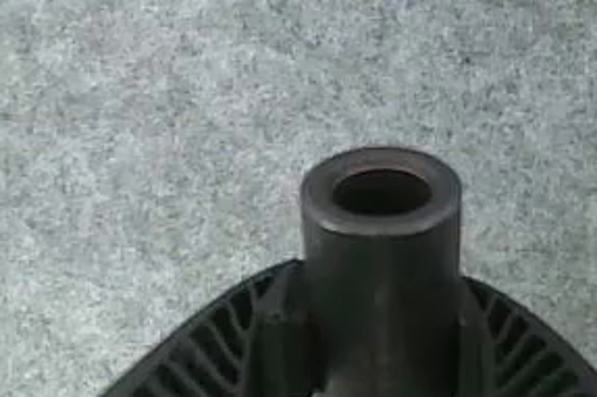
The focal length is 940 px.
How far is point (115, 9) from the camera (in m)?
0.249
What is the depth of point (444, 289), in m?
0.117
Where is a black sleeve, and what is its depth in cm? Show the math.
Pixel: (379, 271)
Opposite edges: (308, 303), (460, 299)
Size in pixels = sqrt((460 - 308)^2 + (303 - 299)^2) = 152 px
Actual size: about 1.9 cm
Depth = focal length * actual size / size in pixels = 940 * 1.9 / 152 = 11.8 cm
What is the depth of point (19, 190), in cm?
25.3
